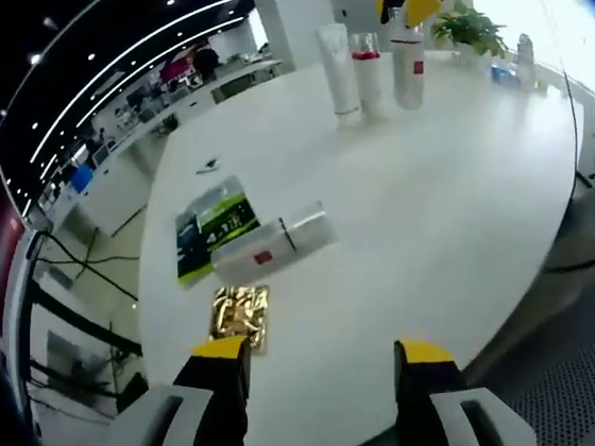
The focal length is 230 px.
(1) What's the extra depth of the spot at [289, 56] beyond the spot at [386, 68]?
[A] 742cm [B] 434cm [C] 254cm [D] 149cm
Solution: D
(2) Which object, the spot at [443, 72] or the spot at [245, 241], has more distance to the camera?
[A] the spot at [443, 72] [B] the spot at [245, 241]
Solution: A
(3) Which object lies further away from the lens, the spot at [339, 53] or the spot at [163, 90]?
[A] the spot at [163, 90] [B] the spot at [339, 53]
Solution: A
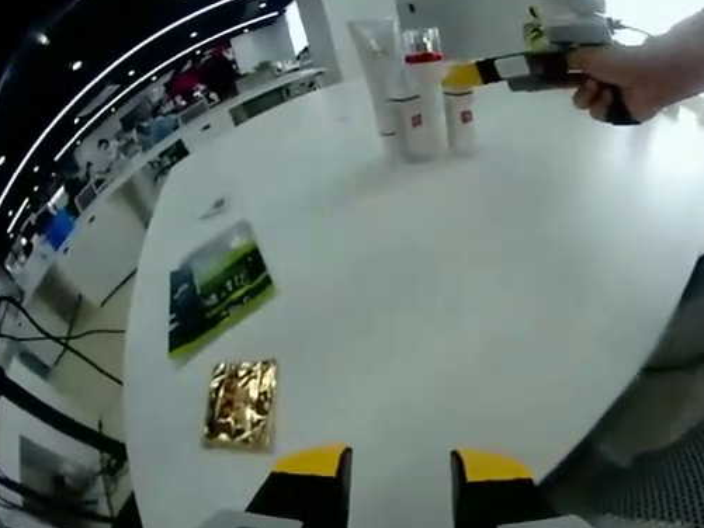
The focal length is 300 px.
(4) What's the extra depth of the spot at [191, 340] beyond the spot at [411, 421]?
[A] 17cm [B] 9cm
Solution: B
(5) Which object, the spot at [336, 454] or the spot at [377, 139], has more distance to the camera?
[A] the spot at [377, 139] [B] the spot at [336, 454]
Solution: A
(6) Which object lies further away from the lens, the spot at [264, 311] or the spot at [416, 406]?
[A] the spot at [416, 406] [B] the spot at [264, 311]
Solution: B
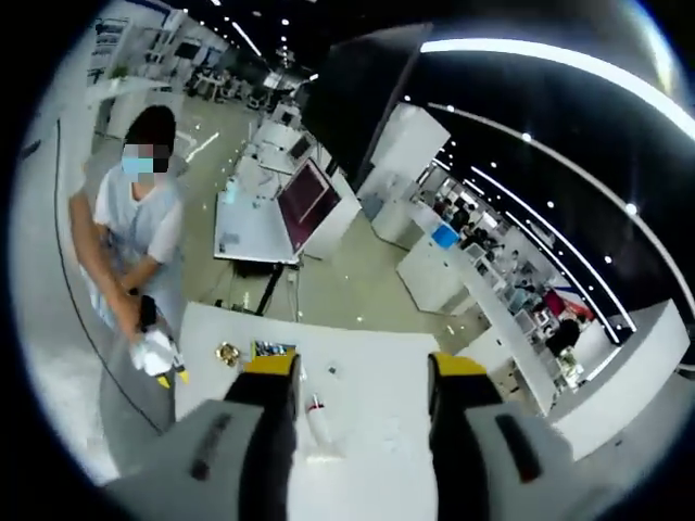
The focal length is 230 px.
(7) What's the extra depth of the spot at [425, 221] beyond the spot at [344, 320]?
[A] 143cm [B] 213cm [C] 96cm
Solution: A
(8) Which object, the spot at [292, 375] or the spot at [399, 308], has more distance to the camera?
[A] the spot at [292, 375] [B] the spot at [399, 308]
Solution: B
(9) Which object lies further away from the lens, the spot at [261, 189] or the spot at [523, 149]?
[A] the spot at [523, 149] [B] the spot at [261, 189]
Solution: A
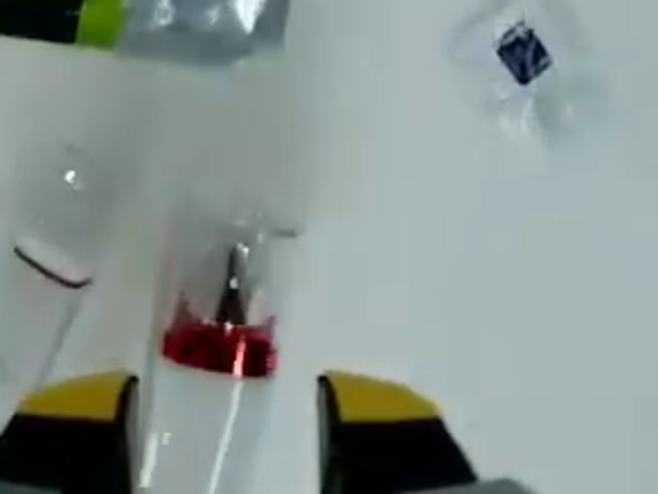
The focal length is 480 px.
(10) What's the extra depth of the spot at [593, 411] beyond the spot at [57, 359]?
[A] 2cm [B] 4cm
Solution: B
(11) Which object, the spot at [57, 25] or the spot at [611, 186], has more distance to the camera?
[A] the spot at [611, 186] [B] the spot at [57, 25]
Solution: A
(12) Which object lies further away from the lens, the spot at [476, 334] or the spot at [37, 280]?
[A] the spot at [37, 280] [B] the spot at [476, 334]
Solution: B
